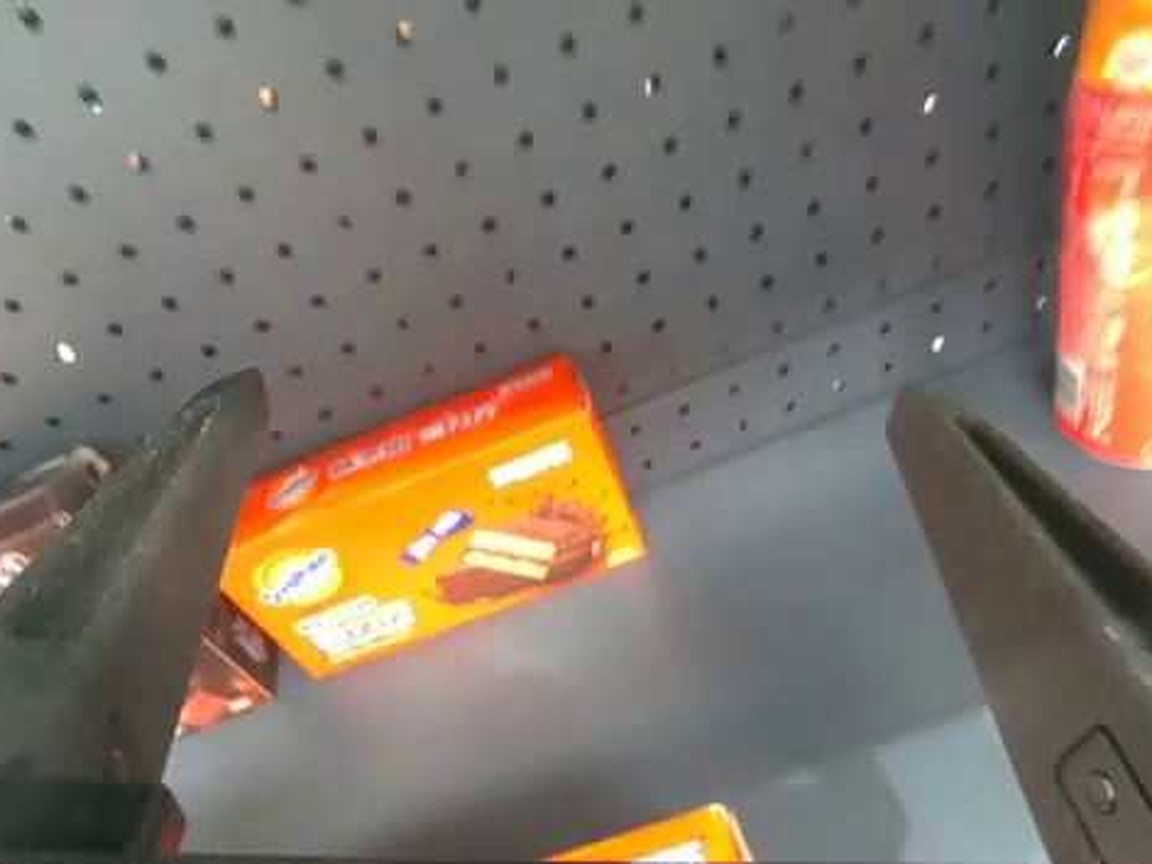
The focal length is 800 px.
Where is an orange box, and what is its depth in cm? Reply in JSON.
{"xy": [424, 527], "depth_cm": 33.4}
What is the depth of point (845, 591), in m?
0.329
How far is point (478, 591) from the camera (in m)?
0.366
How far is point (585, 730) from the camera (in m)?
0.322
